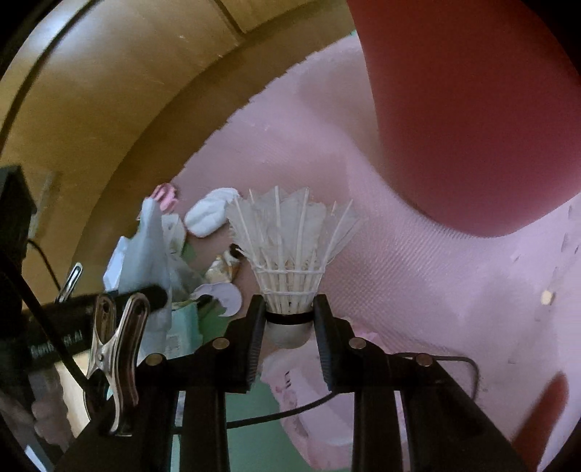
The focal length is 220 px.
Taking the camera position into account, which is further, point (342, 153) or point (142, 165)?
point (142, 165)

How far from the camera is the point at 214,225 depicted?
271 millimetres

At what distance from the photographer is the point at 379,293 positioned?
7.93 inches

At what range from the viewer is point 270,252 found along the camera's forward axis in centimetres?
10.7

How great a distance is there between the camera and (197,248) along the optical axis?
29.6 centimetres

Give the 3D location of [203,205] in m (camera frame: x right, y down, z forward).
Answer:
(-0.112, -0.049, 0.268)

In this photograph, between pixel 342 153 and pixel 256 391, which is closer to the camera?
pixel 256 391

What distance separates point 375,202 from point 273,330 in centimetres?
17.6

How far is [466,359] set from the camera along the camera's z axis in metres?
0.148

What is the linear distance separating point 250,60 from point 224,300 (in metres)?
0.388

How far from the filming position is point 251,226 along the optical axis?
0.355ft

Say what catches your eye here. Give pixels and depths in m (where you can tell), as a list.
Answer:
- red bucket (472, 109)
- white feather shuttlecock (291, 247): 0.106 m

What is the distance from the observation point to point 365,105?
0.263 m

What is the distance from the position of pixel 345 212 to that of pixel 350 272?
0.118 metres

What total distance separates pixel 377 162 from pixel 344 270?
0.131 m

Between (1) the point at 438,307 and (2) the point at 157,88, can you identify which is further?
(2) the point at 157,88

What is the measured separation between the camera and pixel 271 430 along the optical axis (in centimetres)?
19.3

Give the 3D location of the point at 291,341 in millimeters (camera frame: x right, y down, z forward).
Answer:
(1, 53, 113)
